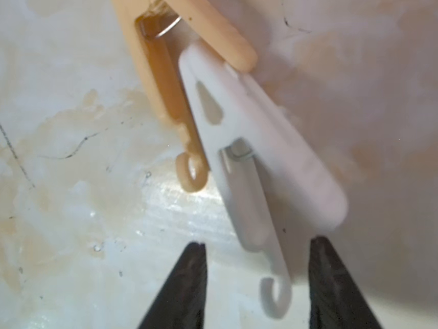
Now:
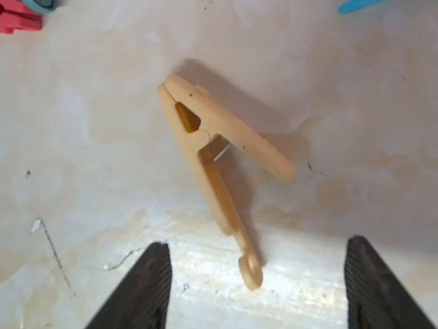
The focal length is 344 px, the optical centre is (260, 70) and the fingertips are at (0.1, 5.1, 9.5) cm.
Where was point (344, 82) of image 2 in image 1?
out of view
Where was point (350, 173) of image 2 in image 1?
[340, 26]
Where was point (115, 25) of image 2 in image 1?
out of view
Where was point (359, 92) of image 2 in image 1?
out of view
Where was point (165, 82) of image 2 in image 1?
out of view
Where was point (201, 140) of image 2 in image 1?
[139, 6]
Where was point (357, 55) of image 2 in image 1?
out of view
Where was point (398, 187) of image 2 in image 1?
[404, 39]
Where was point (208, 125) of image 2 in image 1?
out of view
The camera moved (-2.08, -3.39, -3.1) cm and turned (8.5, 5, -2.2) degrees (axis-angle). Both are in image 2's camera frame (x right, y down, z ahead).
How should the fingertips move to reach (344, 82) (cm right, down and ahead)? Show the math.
Same point in image 1: out of view, so can't triangulate
Depth ≈ 13.8 cm
Right of the camera = (x - centre x) * depth / focal length = (344 - 260) * 13.8 / 344 = 3.4 cm
Down from the camera = (y - centre y) * depth / focal length = (82 - 70) * 13.8 / 344 = 0.5 cm
Offset = (right, down, depth) - fingertips = (3.4, 0.5, 13.8) - (0.1, 5.1, 9.5) = (3.3, -4.6, 4.3) cm
Would the fingertips close on that exact spot? no
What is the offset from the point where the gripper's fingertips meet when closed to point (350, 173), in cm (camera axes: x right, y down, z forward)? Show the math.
Same point in image 1: (340, 26)
Lens distortion: small, but non-square pixels can throw off triangulation
Depth ≈ 13.5 cm
Right of the camera ≈ 3.5 cm
Down from the camera ≈ 3.8 cm
Offset = (right, down, depth) - fingertips = (3.5, 3.8, 13.5) - (0.1, 5.1, 9.5) = (3.4, -1.3, 4.0) cm
Would the fingertips close on that exact spot? no
